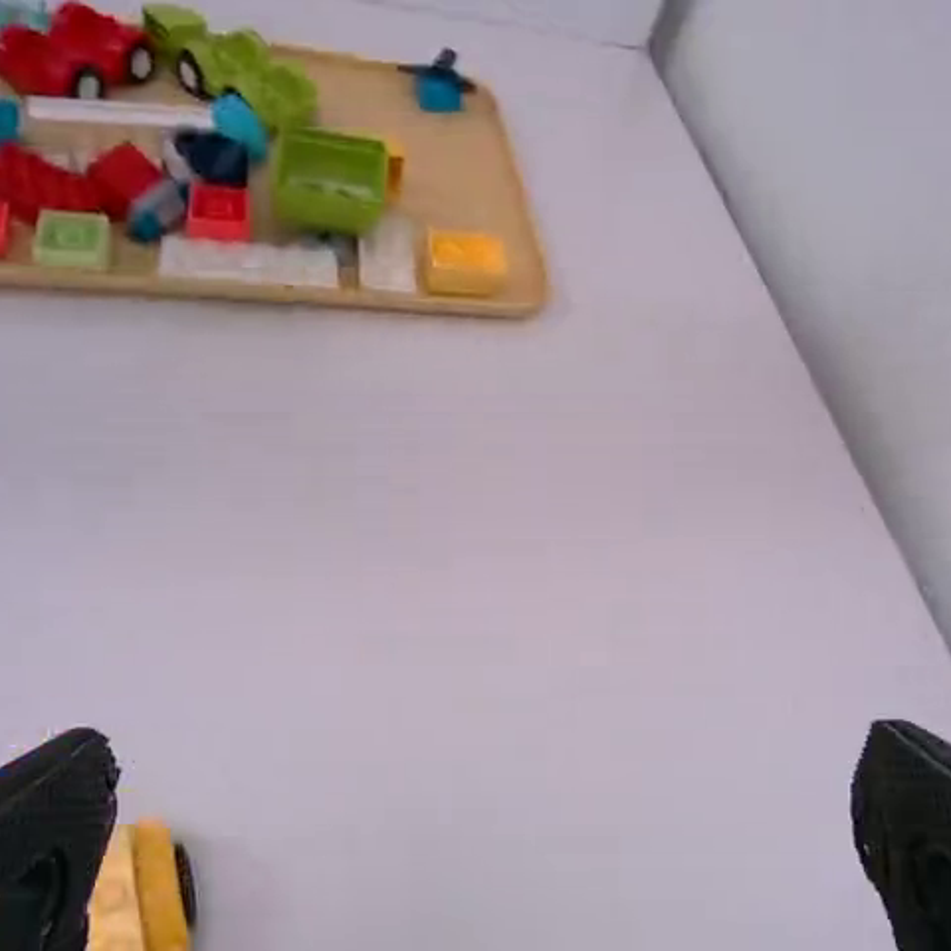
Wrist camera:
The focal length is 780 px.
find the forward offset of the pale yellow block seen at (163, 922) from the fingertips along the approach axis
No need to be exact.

Approximately 0.08 m.

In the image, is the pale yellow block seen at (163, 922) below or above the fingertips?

Below.

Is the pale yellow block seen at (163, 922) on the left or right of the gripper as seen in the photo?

Left.

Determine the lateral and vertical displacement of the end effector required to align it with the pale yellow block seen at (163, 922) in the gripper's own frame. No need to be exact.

Left: 0.10 m; down: 0.15 m.

